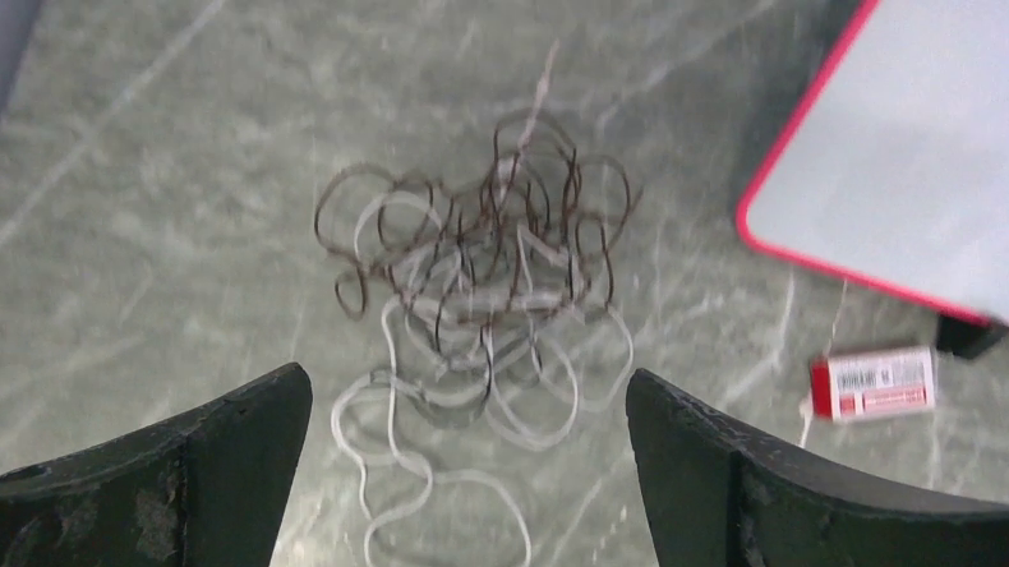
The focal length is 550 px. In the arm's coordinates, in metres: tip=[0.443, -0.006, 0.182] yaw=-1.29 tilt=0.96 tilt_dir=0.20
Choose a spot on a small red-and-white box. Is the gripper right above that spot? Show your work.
Small red-and-white box: at (879, 383)
Going straight down, the gripper lands at: (445, 358)
Offset right in the image ≈ 0.263 m
Offset up in the image ≈ -0.012 m
Image right, in the arm's axes = (cos(yaw), sin(yaw)) = (cos(-1.29), sin(-1.29)) = (0.277, -0.961)
Image up, in the arm's axes = (-sin(yaw), cos(yaw)) = (0.961, 0.277)
Move = offset right × image right + offset up × image up = 0.263 × (0.277, -0.961) + (-0.012) × (0.961, 0.277) = (0.061, -0.256) m
Goal = tip + move = (0.443, -0.006) + (0.061, -0.256) = (0.504, -0.262) m
Length of the move = √(0.061² + (-0.256)²) = 0.263 m
Lined up (within 0.02 m)? 0.263 ≥ 0.02, so no
